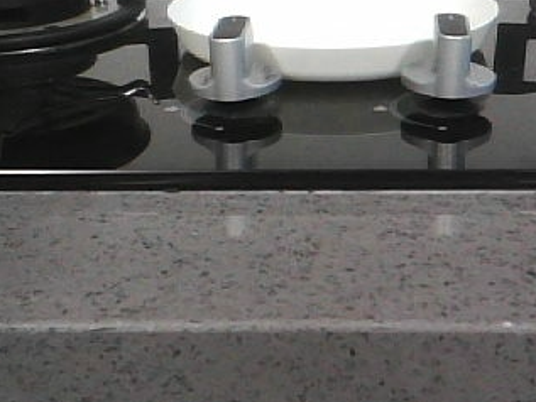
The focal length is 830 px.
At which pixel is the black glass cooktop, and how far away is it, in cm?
(293, 76), 39.7 cm
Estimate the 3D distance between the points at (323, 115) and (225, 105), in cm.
5.6
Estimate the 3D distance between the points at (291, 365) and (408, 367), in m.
0.03
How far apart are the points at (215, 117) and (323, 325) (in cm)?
15.2
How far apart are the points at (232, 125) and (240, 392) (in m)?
0.15
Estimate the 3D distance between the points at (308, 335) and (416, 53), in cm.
19.7
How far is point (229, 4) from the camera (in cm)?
52.3
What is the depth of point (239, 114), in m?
0.36
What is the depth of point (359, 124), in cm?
40.0
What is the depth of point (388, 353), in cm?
23.5
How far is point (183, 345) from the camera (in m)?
0.23
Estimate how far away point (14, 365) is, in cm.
23.9
